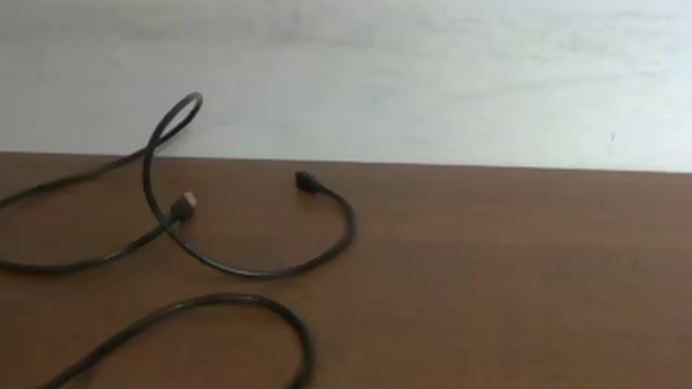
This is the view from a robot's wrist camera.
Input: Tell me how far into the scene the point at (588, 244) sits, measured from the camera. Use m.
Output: Roughly 0.477 m
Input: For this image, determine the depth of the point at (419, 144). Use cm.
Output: Roughly 62.4 cm
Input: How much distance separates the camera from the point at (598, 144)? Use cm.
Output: Roughly 59.2 cm
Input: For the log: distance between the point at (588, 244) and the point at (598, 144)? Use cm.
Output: Roughly 15.3 cm
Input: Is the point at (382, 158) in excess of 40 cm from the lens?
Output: Yes
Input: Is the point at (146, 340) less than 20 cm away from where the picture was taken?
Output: No
